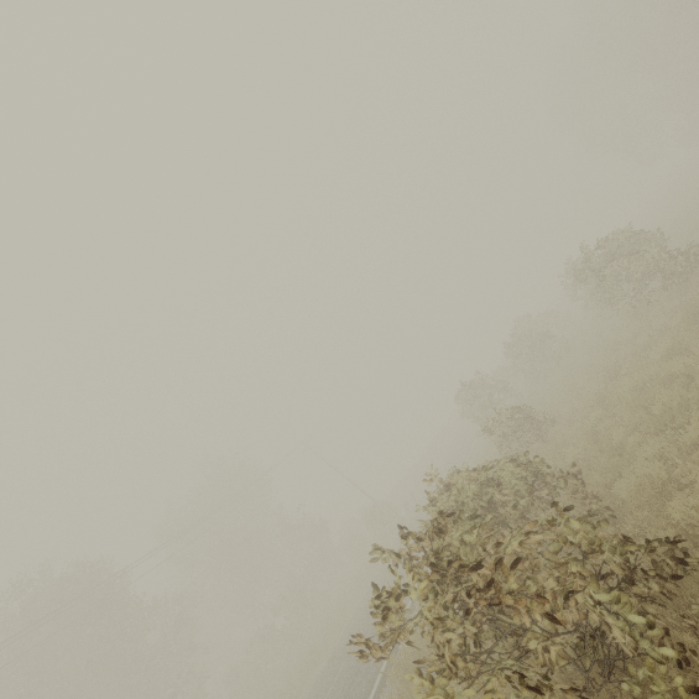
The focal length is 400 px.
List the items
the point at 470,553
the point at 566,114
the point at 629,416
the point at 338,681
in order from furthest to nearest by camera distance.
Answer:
the point at 566,114 → the point at 338,681 → the point at 629,416 → the point at 470,553

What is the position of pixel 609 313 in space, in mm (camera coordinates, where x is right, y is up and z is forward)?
(13380, 1809, 20134)

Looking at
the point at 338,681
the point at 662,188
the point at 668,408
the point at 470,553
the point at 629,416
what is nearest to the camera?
the point at 470,553

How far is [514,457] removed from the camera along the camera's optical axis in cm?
1062

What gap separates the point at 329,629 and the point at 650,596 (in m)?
23.2

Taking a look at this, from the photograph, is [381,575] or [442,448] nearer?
[381,575]

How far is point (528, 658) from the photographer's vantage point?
4473 millimetres

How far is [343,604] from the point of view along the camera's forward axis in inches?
947

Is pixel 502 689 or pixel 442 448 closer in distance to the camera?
pixel 502 689

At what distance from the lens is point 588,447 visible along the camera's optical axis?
940cm

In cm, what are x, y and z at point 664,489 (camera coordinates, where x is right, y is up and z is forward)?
(525, -233, 641)

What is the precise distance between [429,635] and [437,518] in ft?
4.37

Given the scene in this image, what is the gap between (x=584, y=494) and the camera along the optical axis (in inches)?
294

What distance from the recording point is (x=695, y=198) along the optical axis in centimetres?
2241

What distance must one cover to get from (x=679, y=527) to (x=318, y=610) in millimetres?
29540

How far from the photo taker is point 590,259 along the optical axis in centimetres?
1503

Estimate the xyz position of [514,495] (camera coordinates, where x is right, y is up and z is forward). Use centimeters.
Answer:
(307, -272, 722)

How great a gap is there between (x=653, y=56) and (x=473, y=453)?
3193 centimetres

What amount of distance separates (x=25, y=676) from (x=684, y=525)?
32.2 meters

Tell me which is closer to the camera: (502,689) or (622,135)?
(502,689)
